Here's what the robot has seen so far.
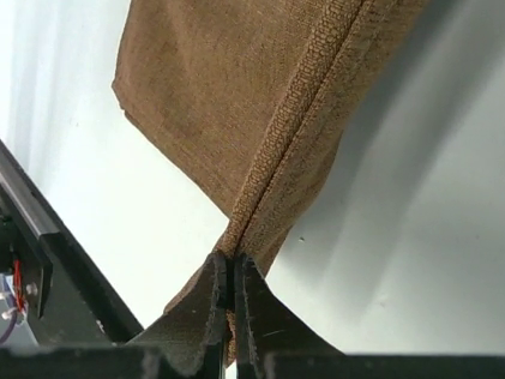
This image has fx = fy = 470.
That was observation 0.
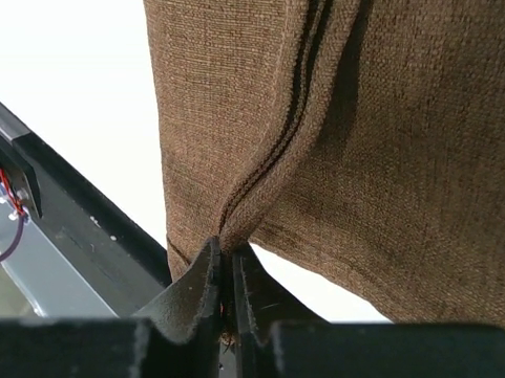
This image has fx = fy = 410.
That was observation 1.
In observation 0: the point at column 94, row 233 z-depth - 37.6 centimeters
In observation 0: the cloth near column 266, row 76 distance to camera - 20.4 centimeters
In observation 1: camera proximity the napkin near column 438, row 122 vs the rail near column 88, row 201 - The napkin
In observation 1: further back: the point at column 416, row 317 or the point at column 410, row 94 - The point at column 416, row 317
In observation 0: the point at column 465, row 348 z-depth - 15.7 centimeters
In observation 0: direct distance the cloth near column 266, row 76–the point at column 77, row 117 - 24.0 centimeters
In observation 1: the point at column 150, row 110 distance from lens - 20.5 centimeters
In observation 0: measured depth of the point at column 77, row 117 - 38.9 centimeters
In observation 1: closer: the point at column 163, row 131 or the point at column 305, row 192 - The point at column 305, row 192
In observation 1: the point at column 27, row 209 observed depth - 46.6 centimeters
